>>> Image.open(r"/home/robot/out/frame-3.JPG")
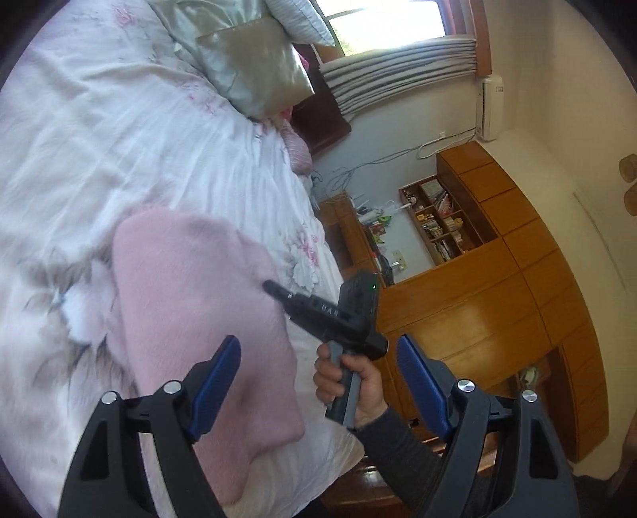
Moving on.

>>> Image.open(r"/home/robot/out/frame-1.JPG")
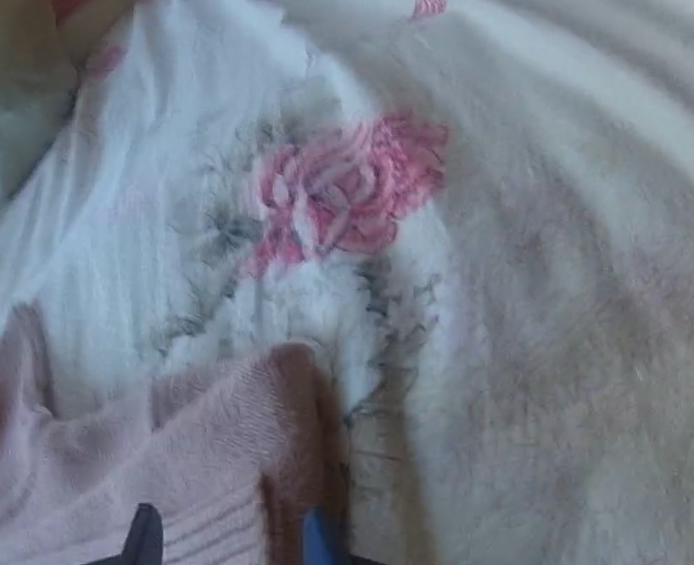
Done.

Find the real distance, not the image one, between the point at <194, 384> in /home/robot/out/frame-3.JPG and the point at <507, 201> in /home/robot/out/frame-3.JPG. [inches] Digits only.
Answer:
105.4
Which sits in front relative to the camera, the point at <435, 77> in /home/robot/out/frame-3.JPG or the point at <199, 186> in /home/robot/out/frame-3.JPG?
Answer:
point at <199, 186> in /home/robot/out/frame-3.JPG
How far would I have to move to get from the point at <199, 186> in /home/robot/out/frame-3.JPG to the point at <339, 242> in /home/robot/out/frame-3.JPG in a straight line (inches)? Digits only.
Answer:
82.9
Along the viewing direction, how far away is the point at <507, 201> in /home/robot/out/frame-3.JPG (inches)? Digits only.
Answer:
71.2
